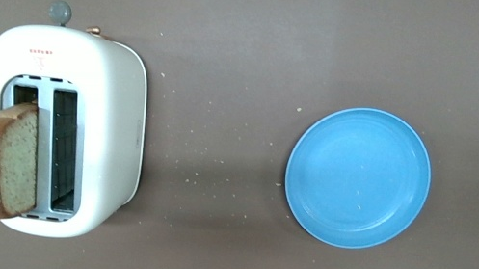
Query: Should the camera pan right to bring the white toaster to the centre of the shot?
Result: No.
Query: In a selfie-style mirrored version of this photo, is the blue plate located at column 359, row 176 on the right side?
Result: No.
